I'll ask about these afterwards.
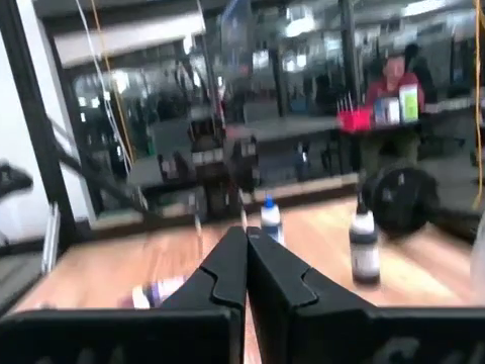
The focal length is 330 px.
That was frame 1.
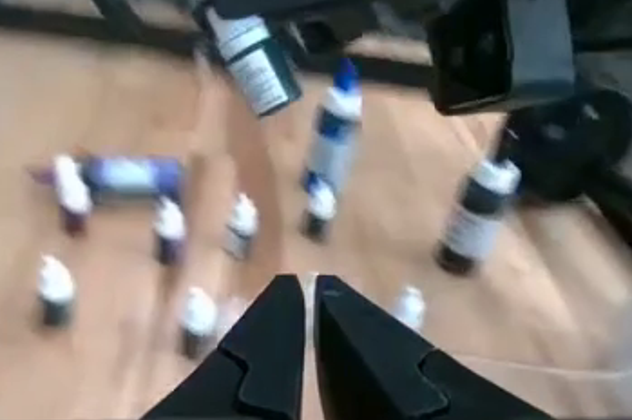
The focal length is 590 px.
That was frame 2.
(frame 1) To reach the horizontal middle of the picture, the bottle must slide left.
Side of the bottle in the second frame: right.
